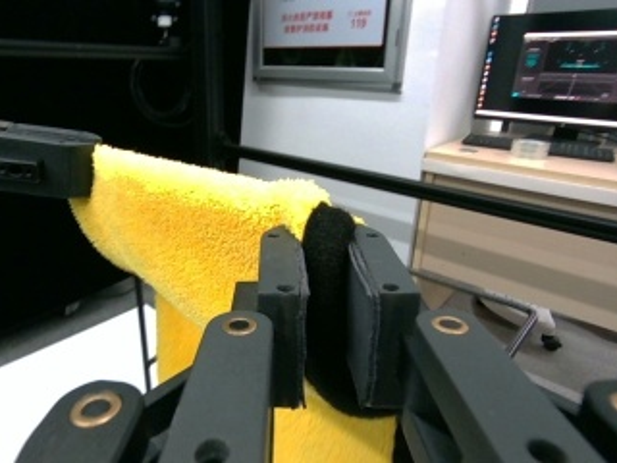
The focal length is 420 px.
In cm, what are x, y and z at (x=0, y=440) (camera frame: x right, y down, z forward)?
(-32.3, 22.0, 41.8)

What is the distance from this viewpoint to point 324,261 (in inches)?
3.59

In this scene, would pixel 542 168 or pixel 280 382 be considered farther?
pixel 542 168

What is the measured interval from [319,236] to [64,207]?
5.381 ft

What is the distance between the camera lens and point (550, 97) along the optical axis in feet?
4.919

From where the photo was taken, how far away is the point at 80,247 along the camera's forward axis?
1.566 m

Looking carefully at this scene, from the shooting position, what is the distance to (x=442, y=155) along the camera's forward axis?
1.353 meters

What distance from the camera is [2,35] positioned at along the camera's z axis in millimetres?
1050

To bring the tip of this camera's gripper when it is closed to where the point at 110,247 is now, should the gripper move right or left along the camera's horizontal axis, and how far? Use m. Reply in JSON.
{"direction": "left", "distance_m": 0.090}

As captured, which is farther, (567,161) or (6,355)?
(6,355)

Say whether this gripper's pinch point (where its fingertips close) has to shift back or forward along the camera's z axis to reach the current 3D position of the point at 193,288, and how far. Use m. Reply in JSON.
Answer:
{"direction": "forward", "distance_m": 0.037}

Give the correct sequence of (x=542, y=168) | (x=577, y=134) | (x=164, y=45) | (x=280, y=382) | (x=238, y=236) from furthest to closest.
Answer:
(x=577, y=134) > (x=164, y=45) > (x=542, y=168) > (x=238, y=236) > (x=280, y=382)

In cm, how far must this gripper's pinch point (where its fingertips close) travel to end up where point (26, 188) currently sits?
13.3

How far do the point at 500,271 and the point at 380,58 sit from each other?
779mm

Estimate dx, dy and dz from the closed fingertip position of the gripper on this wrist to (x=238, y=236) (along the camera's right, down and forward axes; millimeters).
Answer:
(-24, -5, 15)

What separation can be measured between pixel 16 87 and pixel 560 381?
6.427ft

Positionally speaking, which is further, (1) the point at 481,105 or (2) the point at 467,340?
(1) the point at 481,105

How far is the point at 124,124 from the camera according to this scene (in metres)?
1.419

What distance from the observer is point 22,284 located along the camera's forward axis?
1.432 m

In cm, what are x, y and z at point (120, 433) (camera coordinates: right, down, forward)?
(-2.2, 2.4, 4.8)

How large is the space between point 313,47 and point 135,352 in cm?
126.4

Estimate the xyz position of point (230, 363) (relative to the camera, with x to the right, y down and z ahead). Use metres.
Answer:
(-0.011, 0.019, 0.059)

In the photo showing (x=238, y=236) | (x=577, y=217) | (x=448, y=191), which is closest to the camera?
(x=238, y=236)

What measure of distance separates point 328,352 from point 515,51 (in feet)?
5.717

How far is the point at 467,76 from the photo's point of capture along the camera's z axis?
1506 mm

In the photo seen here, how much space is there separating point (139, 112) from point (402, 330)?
1.573 metres

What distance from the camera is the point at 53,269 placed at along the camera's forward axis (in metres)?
1.505
